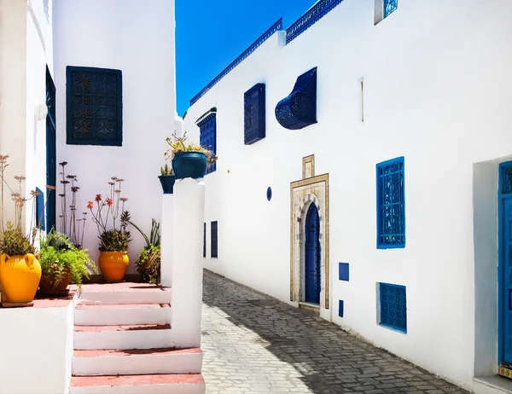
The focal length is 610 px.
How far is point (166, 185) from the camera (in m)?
7.449
